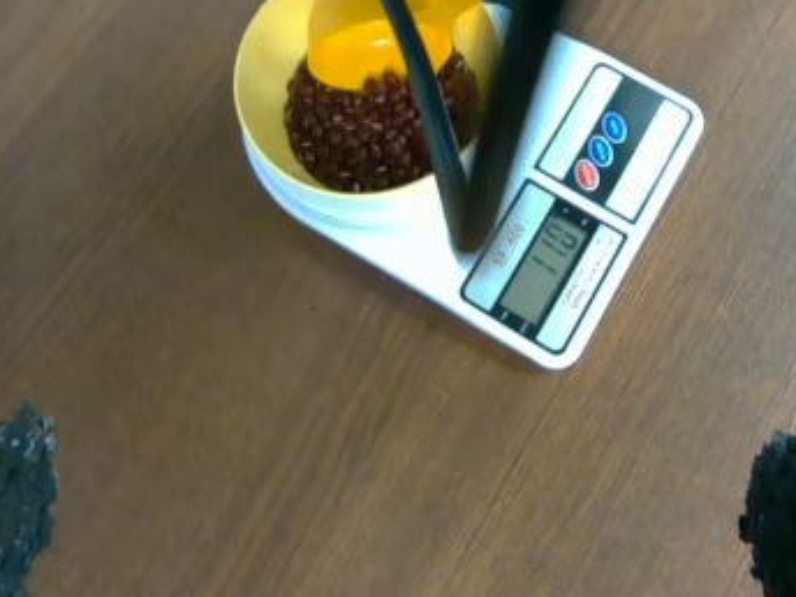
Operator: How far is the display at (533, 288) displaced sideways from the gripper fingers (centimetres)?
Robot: 5.7 cm right to line up with the display at (533, 288).
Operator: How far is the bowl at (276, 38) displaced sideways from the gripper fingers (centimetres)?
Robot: 6.6 cm left to line up with the bowl at (276, 38).
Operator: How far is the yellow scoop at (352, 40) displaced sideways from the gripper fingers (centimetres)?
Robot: 2.7 cm left to line up with the yellow scoop at (352, 40).
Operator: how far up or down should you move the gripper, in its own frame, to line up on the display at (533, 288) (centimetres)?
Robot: The up/down move of the end effector in its own frame that lines it up with the display at (533, 288) is 11.9 cm down.
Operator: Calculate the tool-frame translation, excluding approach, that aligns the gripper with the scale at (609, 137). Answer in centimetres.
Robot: The in-plane displacement from the gripper axis to the scale at (609, 137) amounts to 9.7 cm right and 6.2 cm down.
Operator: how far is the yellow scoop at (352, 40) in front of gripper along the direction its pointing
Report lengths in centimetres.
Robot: The yellow scoop at (352, 40): 26.7 cm.
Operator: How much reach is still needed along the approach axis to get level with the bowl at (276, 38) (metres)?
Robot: Approx. 0.287 m.
